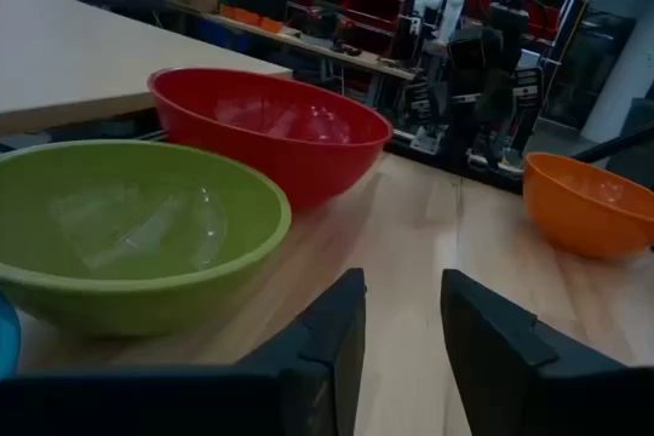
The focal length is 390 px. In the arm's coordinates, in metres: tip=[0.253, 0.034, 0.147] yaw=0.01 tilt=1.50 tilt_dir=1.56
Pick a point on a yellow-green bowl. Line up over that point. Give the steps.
Yellow-green bowl: pixel (135, 224)
Where the gripper would land: below the image
Offset right in the image ≈ -0.180 m
Offset up in the image ≈ 0.194 m
Image right, in the arm's axes = (cos(yaw), sin(yaw)) = (cos(0.01), sin(0.01)) = (1.000, 0.010)
Image up, in the arm's axes = (-sin(yaw), cos(yaw)) = (-0.010, 1.000)
Move = offset right × image right + offset up × image up = -0.180 × (1.000, 0.010) + 0.194 × (-0.010, 1.000) = (-0.182, 0.192) m
Goal = tip + move = (0.253, 0.034) + (-0.182, 0.192) = (0.071, 0.226) m
Distance to move = √((-0.182)² + 0.192²) = 0.265 m
Lined up before moving (within 0.02 m)? 0.265 ≥ 0.02, so no
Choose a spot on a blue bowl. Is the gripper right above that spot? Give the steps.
Blue bowl: pixel (5, 327)
Where the gripper would land: below the image
Offset right in the image ≈ -0.151 m
Offset up in the image ≈ 0.040 m
Image right, in the arm's axes = (cos(yaw), sin(yaw)) = (cos(0.01), sin(0.01)) = (1.000, 0.010)
Image up, in the arm's axes = (-sin(yaw), cos(yaw)) = (-0.010, 1.000)
Move = offset right × image right + offset up × image up = -0.151 × (1.000, 0.010) + 0.040 × (-0.010, 1.000) = (-0.151, 0.038) m
Goal = tip + move = (0.253, 0.034) + (-0.151, 0.038) = (0.102, 0.072) m
Distance to move = √((-0.151)² + 0.038²) = 0.156 m
Lined up (within 0.02 m)? 0.156 ≥ 0.02, so no
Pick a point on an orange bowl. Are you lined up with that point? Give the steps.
Orange bowl: pixel (600, 216)
Where the gripper would land: below the image
Offset right in the image ≈ 0.282 m
Offset up in the image ≈ 0.337 m
Image right, in the arm's axes = (cos(yaw), sin(yaw)) = (cos(0.01), sin(0.01)) = (1.000, 0.010)
Image up, in the arm's axes = (-sin(yaw), cos(yaw)) = (-0.010, 1.000)
Move = offset right × image right + offset up × image up = 0.282 × (1.000, 0.010) + 0.337 × (-0.010, 1.000) = (0.279, 0.340) m
Goal = tip + move = (0.253, 0.034) + (0.279, 0.340) = (0.532, 0.374) m
Distance to move = √(0.279² + 0.340²) = 0.440 m
Lined up (within 0.02 m)? 0.440 ≥ 0.02, so no
